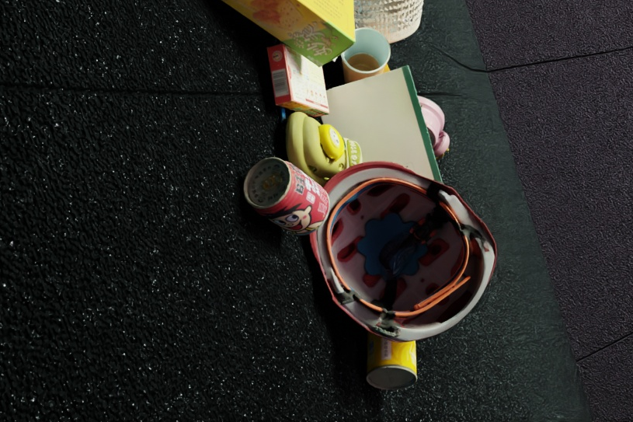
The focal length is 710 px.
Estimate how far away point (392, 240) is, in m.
0.876
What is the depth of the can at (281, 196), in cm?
81.4
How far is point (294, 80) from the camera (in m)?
0.963
